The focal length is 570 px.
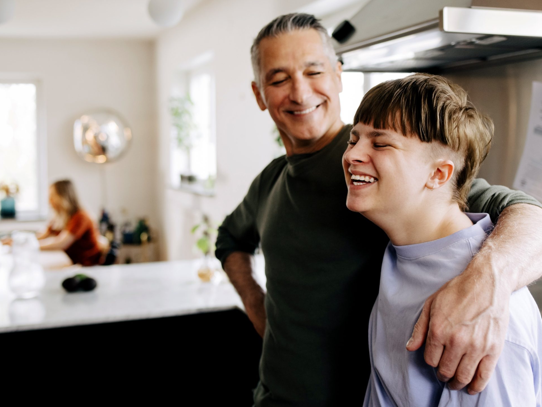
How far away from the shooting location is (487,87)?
171 centimetres

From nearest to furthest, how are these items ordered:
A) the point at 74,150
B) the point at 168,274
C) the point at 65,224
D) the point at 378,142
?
1. the point at 378,142
2. the point at 168,274
3. the point at 65,224
4. the point at 74,150

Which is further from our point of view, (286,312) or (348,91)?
(348,91)

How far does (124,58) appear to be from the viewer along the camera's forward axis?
7.00 m

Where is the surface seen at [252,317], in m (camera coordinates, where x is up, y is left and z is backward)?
(-0.31, 0.05, -1.54)

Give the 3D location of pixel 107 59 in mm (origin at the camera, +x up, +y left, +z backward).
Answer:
(1725, 1958, -6954)

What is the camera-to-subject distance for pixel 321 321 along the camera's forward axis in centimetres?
115

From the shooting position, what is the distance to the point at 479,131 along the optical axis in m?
0.83

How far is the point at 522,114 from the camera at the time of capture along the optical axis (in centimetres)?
160

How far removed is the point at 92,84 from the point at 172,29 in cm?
143

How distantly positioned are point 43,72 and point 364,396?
21.6ft

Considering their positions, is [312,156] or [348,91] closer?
[312,156]

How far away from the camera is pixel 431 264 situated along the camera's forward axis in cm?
83

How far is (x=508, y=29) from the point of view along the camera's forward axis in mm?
1136

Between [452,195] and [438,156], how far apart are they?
73mm

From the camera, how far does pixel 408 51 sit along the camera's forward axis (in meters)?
1.42

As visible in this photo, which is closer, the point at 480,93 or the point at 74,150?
the point at 480,93

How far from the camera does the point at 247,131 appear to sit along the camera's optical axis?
3971 mm

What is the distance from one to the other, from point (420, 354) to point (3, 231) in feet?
21.5

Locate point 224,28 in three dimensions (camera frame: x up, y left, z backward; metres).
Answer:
(1.34, 0.36, -4.42)

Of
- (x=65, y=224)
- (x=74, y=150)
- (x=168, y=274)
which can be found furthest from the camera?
(x=74, y=150)

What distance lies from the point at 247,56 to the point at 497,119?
8.13 ft

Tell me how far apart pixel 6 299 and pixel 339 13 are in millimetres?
2215
